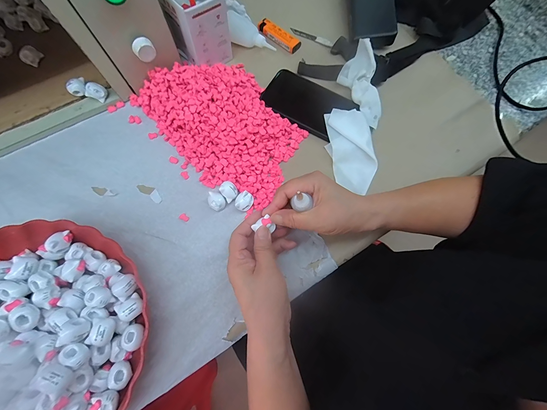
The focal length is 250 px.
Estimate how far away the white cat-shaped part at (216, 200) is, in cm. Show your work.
Endpoints: (216, 191), (216, 211)
Physical size: about 2.6 cm
Apparent size = 211 - 191 = 20 px
Distance = focal length * physical size / apparent size = 250 * 2.6 / 20 = 32.5 cm
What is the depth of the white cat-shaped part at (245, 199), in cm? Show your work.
Endpoints: (249, 192), (238, 210)
Physical size: about 2.7 cm
Apparent size = sqrt((249 - 238)^2 + (210 - 192)^2) = 21 px
Distance = focal length * physical size / apparent size = 250 * 2.7 / 21 = 32.1 cm
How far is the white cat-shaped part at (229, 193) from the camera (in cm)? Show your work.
Endpoints: (222, 182), (234, 199)
Physical size: about 2.7 cm
Apparent size = sqrt((234 - 222)^2 + (199 - 182)^2) = 21 px
Distance = focal length * physical size / apparent size = 250 * 2.7 / 21 = 32.1 cm
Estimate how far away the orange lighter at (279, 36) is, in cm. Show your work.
Endpoints: (258, 22), (298, 48)
Physical size: about 8.2 cm
Apparent size = sqrt((298 - 258)^2 + (48 - 22)^2) = 48 px
Distance = focal length * physical size / apparent size = 250 * 8.2 / 48 = 42.7 cm
